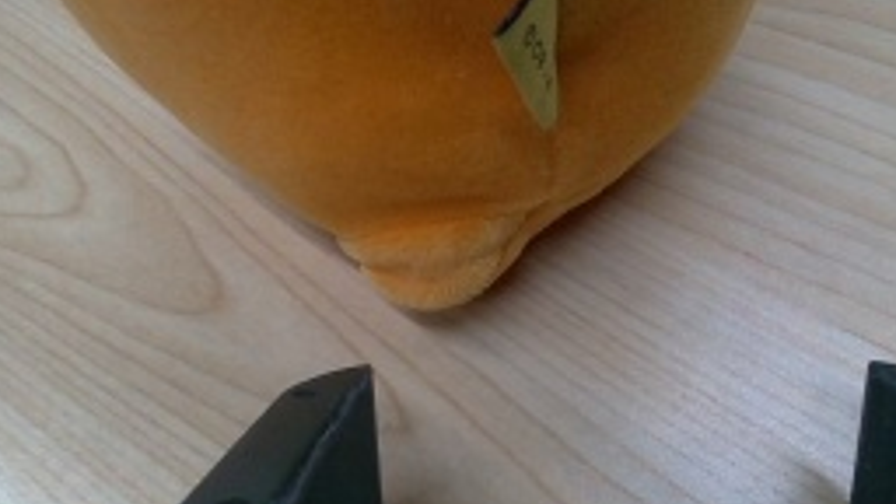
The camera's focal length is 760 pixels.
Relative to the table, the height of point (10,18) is 0.0 inches.
